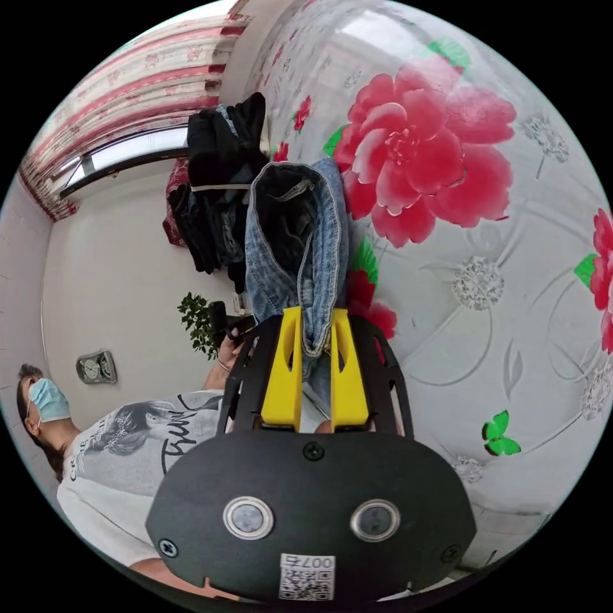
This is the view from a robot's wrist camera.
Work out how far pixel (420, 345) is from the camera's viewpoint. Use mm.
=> 118 millimetres.
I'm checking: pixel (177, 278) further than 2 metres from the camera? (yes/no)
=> No.
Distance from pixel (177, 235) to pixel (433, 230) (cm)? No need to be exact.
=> 160 centimetres.
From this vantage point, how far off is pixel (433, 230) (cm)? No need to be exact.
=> 9 centimetres.
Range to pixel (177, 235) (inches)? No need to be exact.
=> 44 inches.
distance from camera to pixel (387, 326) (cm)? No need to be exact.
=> 15 centimetres.
